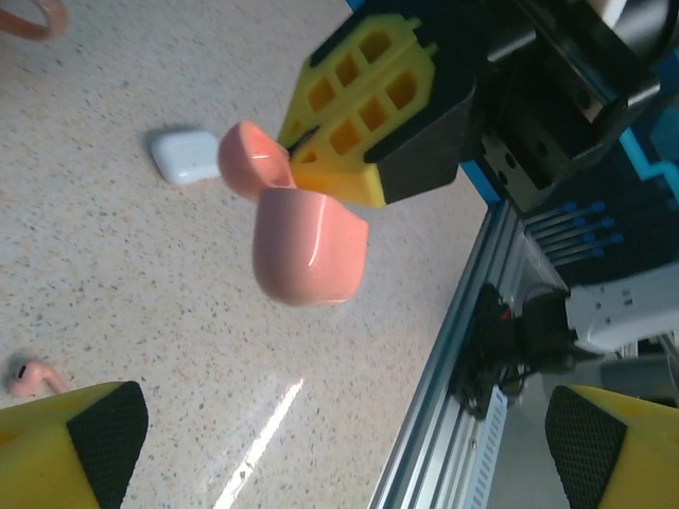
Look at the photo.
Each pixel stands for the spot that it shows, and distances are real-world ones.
[request] Measure how far point <45, 107> and point <185, 417> are from each other.
[reply] Estimated: 9.8 inches.
[request] Estimate depth: point <110, 182>.
[reply] Approximately 12.4 inches.
[request] What's the depth of point <45, 107> in this frame?
[reply] Depth: 11.8 inches.
[request] From this vantage point, how far off is point <69, 473>?
[reply] Roughly 2.7 inches from the viewpoint.
[request] how far is point <110, 182> from point <69, 473> in real life
[reply] About 11.5 inches apart.
[request] How far is it from point <599, 70> over to point <40, 28>?
[reply] I'd say 13.1 inches.
[request] Need depth of point <185, 417> from the camera.
[reply] It's roughly 11.9 inches from the lens.
